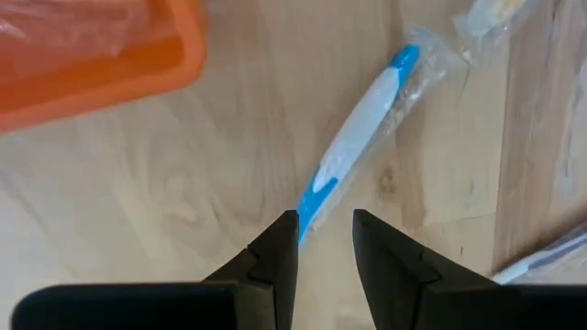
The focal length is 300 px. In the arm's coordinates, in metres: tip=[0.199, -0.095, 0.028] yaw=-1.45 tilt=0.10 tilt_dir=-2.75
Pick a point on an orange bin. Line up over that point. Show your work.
Orange bin: at (100, 51)
Going straight down, the gripper lands at: (316, 179)
Error right in the image ~ -0.085 m
Error up in the image ~ 0.057 m
Image right, in the arm's axes = (cos(yaw), sin(yaw)) = (cos(-1.45), sin(-1.45)) = (0.121, -0.993)
Image up, in the arm's axes = (-sin(yaw), cos(yaw)) = (0.993, 0.121)
Move = error right * image right + error up * image up = -0.085 * (0.121, -0.993) + 0.057 * (0.993, 0.121) = (0.046, 0.091) m
New position = tip + move = (0.199, -0.095) + (0.046, 0.091) = (0.245, -0.004) m
Distance to move = sqrt(0.046**2 + 0.091**2) = 0.102 m
Lined up before the move (within 0.02 m)? 0.102 >= 0.02, so no
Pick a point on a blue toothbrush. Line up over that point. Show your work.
Blue toothbrush: at (356, 147)
Going straight down, the gripper lands at: (316, 179)
Error right in the image ~ 0.017 m
Error up in the image ~ 0.017 m
Image right, in the arm's axes = (cos(yaw), sin(yaw)) = (cos(-1.45), sin(-1.45)) = (0.121, -0.993)
Image up, in the arm's axes = (-sin(yaw), cos(yaw)) = (0.993, 0.121)
Move = error right * image right + error up * image up = 0.017 * (0.121, -0.993) + 0.017 * (0.993, 0.121) = (0.019, -0.015) m
New position = tip + move = (0.199, -0.095) + (0.019, -0.015) = (0.218, -0.110) m
Distance to move = sqrt(0.019**2 + (-0.015)**2) = 0.024 m
Lined up before the move (within 0.02 m)? 0.024 >= 0.02, so no
